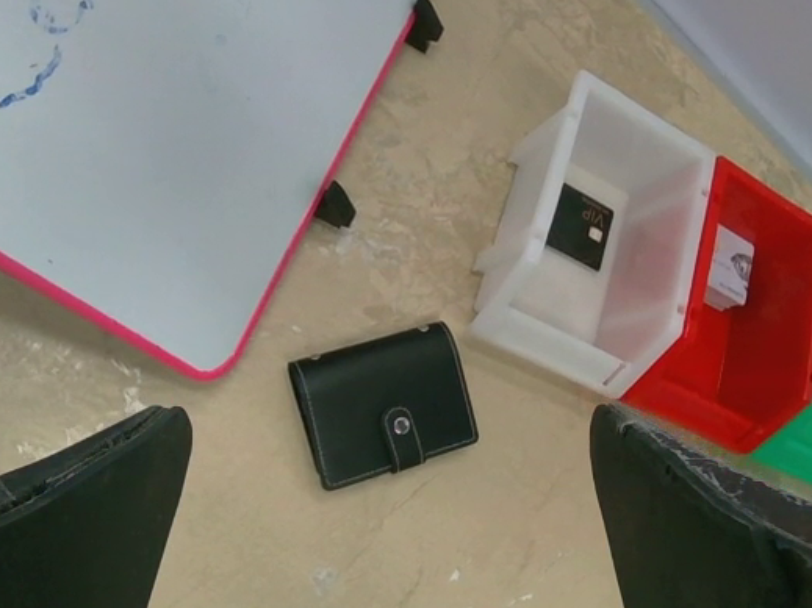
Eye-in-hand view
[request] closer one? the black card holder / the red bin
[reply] The black card holder.
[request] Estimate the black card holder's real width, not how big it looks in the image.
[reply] 10.4 centimeters.
